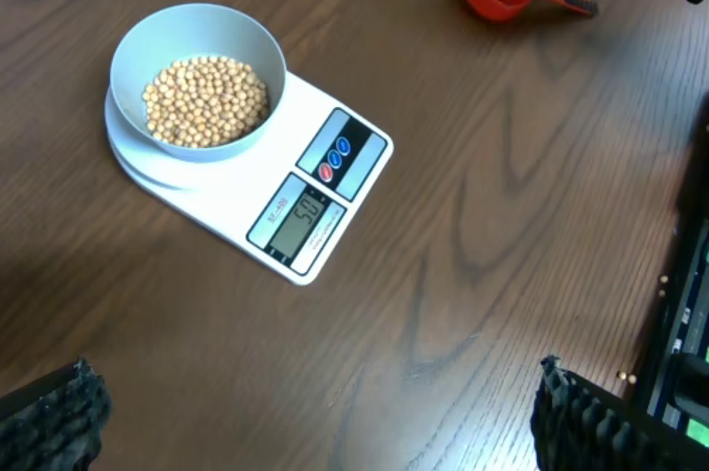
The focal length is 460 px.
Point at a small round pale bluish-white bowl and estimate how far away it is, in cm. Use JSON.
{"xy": [189, 30], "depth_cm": 34.7}
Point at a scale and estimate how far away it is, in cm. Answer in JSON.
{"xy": [278, 196], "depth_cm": 36.3}
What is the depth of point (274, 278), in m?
0.365
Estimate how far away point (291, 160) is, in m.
0.373
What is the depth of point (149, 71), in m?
0.347
